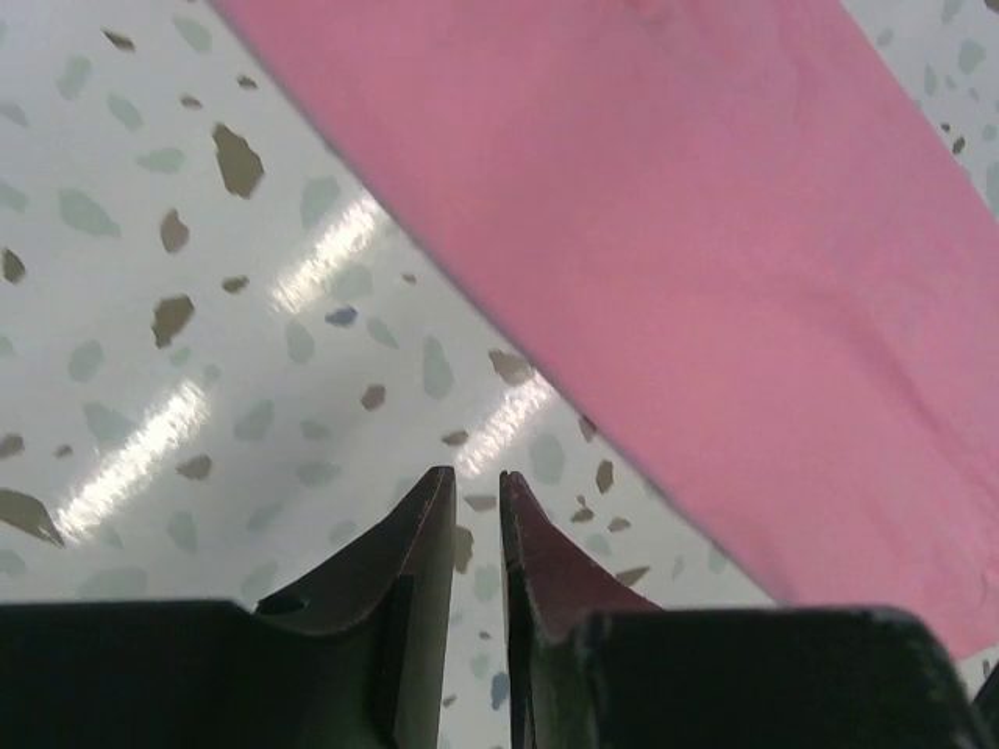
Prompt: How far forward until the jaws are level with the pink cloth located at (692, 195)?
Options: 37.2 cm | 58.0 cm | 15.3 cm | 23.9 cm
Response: 15.3 cm

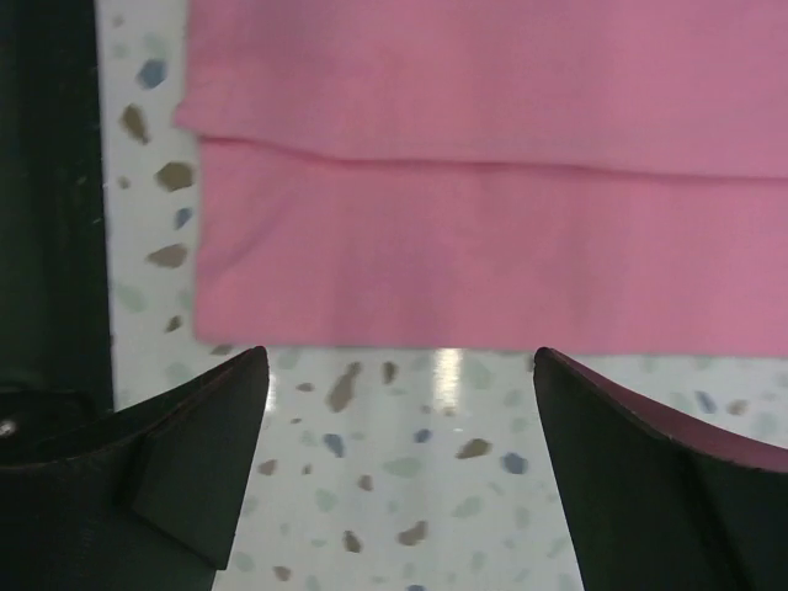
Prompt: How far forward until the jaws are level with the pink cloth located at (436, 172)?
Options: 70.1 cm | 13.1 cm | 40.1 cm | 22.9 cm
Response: 13.1 cm

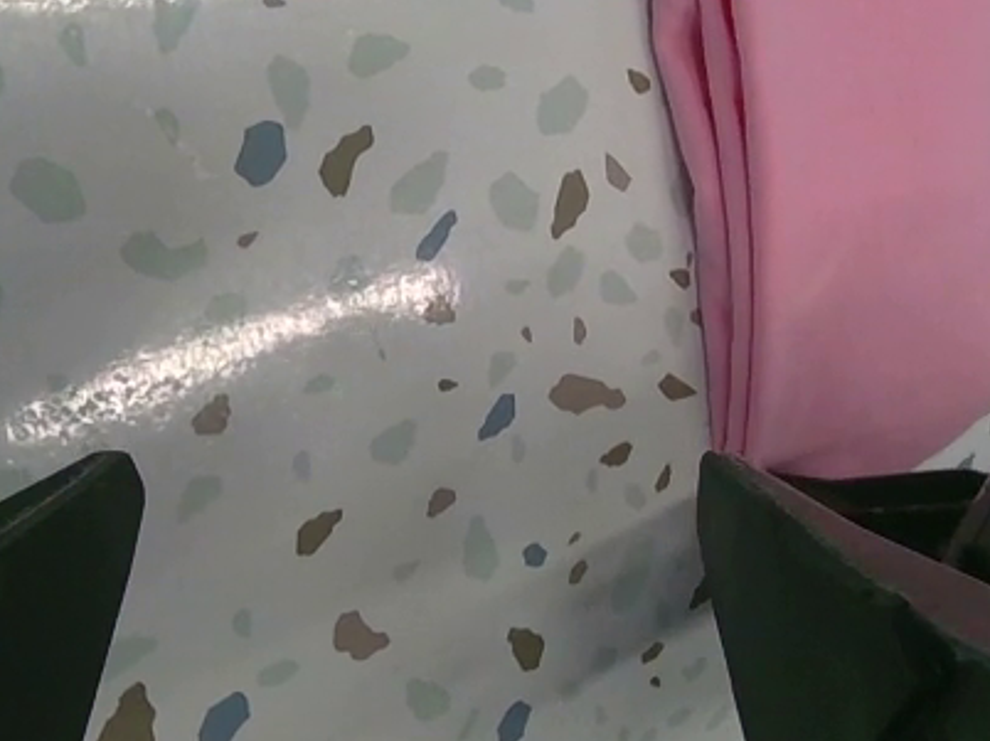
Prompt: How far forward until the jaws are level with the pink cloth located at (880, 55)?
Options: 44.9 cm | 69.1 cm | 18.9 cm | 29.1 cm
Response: 18.9 cm

